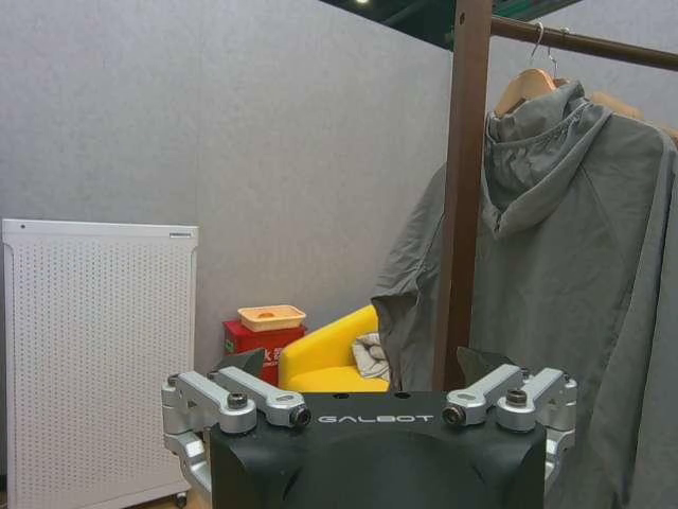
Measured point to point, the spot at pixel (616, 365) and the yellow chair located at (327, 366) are 5 ft apart.
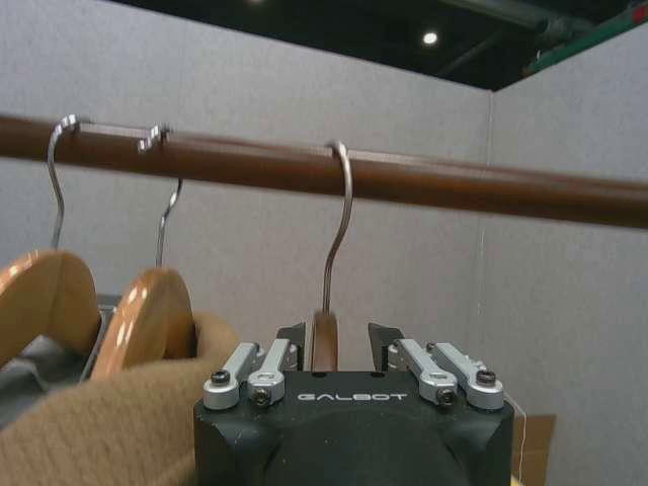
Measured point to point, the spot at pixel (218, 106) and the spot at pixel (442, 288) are 2 ft apart.
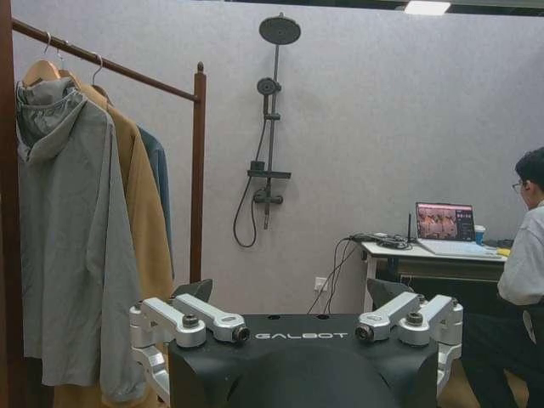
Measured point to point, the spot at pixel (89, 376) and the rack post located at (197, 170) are 3 ft apart.
